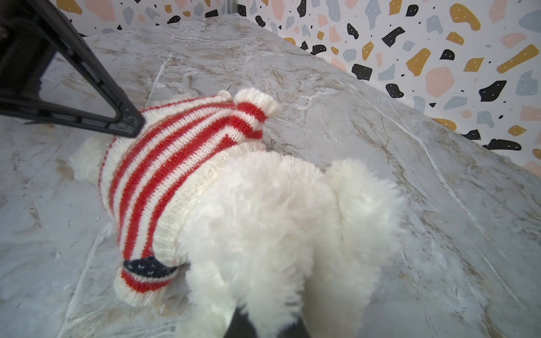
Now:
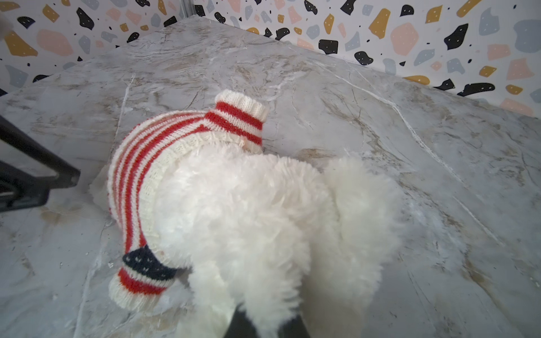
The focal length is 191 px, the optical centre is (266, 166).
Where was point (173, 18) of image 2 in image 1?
[215, 11]
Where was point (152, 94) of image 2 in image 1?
[185, 76]
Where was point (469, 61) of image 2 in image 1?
[500, 117]
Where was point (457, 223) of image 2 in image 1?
[478, 274]
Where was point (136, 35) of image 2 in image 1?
[177, 18]
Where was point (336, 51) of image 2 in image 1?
[368, 78]
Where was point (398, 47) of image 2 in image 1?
[431, 87]
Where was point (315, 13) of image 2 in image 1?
[356, 38]
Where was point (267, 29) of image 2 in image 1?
[304, 42]
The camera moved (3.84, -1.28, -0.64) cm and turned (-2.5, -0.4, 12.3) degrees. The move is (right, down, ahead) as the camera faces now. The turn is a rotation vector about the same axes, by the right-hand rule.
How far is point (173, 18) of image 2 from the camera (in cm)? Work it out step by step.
Same point in image 1: (215, 11)
Lens distortion: small, but non-square pixels can throw off triangulation
Depth: about 67.7 cm
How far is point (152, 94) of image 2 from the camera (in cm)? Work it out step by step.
Same point in image 1: (185, 76)
Lens distortion: small, but non-square pixels can throw off triangulation
Depth: about 40.1 cm
